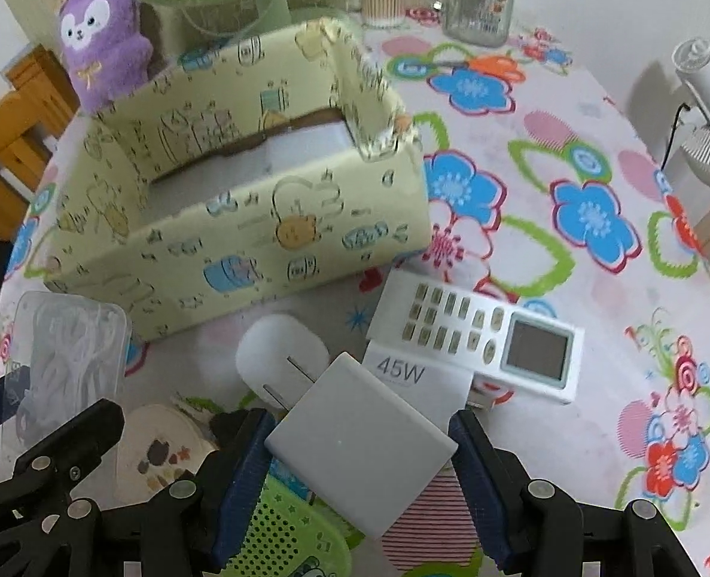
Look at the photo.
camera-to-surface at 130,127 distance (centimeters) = 22.5
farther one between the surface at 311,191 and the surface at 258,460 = surface at 311,191
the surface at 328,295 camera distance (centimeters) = 22.8
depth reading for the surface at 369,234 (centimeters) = 18.8
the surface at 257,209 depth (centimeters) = 14.6
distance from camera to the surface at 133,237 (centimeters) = 13.9
